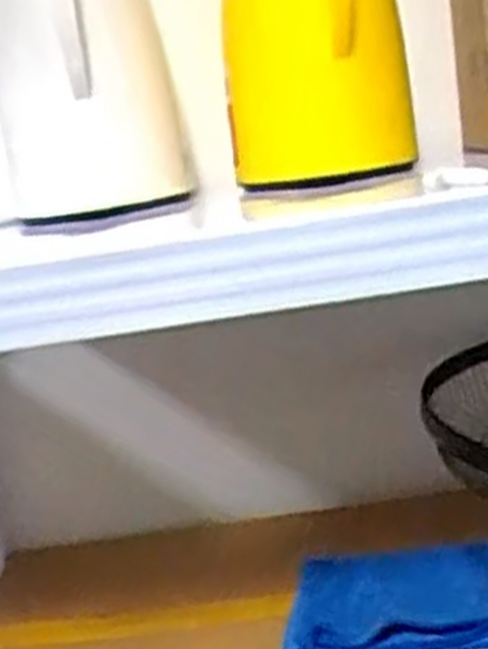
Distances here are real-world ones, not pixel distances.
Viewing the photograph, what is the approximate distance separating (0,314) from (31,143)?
0.957ft

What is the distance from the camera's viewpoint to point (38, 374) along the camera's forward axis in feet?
3.44

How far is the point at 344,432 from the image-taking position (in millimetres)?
1038

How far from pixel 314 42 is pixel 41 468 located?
49.4cm

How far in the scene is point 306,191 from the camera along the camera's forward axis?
843 millimetres

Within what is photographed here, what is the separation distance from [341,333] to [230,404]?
0.491 feet

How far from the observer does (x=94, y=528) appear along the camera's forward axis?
1.05 metres

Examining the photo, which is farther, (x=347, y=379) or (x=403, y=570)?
(x=347, y=379)

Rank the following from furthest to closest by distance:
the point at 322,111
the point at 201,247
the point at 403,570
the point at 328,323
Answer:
the point at 328,323 > the point at 322,111 > the point at 403,570 > the point at 201,247

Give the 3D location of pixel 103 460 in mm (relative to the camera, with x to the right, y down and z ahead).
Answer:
(-143, 139, 1051)

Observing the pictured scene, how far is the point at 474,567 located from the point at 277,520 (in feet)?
0.98

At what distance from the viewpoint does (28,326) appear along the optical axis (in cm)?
63.1

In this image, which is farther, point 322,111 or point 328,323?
point 328,323

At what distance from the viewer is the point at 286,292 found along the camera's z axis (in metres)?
0.60

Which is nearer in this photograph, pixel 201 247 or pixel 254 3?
pixel 201 247

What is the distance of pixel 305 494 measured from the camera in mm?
1063

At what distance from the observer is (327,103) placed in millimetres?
888

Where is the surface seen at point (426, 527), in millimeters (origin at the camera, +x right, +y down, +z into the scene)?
(180, 199, 998)

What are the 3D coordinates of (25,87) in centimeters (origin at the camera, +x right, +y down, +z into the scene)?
(-17.7, -19.1, 87.3)

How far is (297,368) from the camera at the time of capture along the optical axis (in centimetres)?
103.7

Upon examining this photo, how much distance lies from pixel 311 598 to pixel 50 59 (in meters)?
0.47

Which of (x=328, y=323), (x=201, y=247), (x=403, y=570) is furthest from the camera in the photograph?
(x=328, y=323)

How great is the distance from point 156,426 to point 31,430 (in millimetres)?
125
